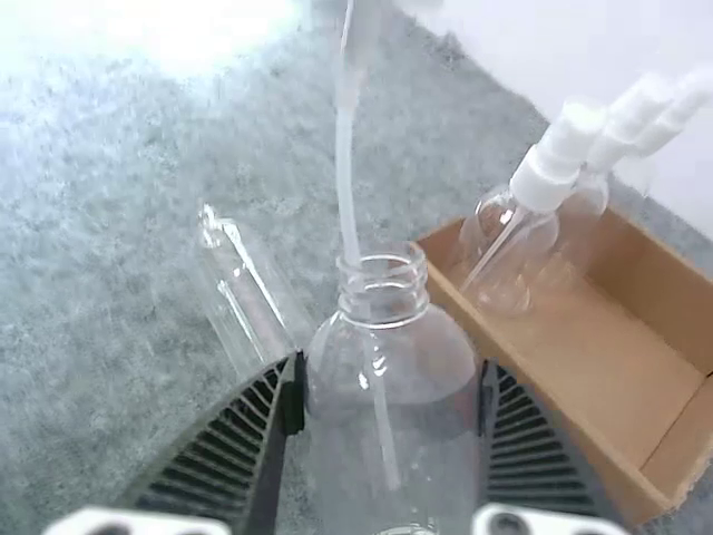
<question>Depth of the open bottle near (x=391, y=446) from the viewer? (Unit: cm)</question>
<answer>12.5 cm</answer>
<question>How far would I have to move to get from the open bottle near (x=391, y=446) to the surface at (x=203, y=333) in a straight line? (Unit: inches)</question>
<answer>6.4 in</answer>
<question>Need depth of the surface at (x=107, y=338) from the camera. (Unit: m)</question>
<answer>0.245 m</answer>
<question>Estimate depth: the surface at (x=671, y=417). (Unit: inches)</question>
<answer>12.0 in</answer>
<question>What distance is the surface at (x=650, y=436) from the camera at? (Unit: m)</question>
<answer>0.293 m</answer>
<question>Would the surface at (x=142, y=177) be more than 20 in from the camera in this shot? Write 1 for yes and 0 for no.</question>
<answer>0</answer>
